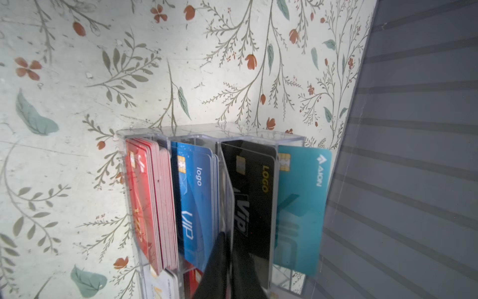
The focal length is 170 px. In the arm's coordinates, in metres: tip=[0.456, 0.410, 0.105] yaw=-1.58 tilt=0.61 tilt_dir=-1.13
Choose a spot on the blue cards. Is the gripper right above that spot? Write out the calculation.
Blue cards: at (197, 193)
Where the gripper would land: (214, 224)
Offset right in the image ≈ -0.006 m
Offset up in the image ≈ 0.017 m
Image right, in the arm's axes = (cos(yaw), sin(yaw)) = (cos(-1.58), sin(-1.58)) = (-0.009, -1.000)
Image up, in the arm's axes = (-sin(yaw), cos(yaw)) = (1.000, -0.009)
Move = offset right · image right + offset up · image up = -0.006 · (-0.009, -1.000) + 0.017 · (1.000, -0.009) = (0.017, 0.006) m
Goal = tip + move = (0.456, 0.410) + (0.017, 0.006) = (0.473, 0.416) m
Length of the move = √(0.017² + 0.006²) = 0.018 m
Lined up (within 0.02 m)? 0.018 < 0.02, so yes
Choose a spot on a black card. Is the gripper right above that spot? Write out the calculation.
Black card: at (254, 186)
Where the gripper would land: (214, 224)
Offset right in the image ≈ 0.022 m
Offset up in the image ≈ 0.025 m
Image right, in the arm's axes = (cos(yaw), sin(yaw)) = (cos(-1.58), sin(-1.58)) = (-0.009, -1.000)
Image up, in the arm's axes = (-sin(yaw), cos(yaw)) = (1.000, -0.009)
Move = offset right · image right + offset up · image up = 0.022 · (-0.009, -1.000) + 0.025 · (1.000, -0.009) = (0.025, -0.022) m
Goal = tip + move = (0.456, 0.410) + (0.025, -0.022) = (0.481, 0.388) m
Length of the move = √(0.025² + (-0.022)²) = 0.033 m
Lined up (within 0.02 m)? 0.033 ≥ 0.02, so no
